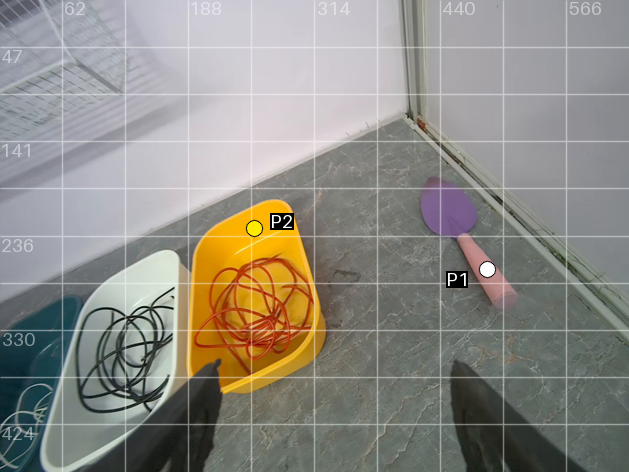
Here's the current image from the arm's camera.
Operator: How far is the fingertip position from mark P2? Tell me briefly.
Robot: Measured from the fingertips, mark P2 is 38.0 cm away.
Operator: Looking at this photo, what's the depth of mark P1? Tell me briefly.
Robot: Along the camera's viewing axis, mark P1 is 30.1 cm out.
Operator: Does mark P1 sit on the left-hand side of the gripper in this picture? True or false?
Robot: false
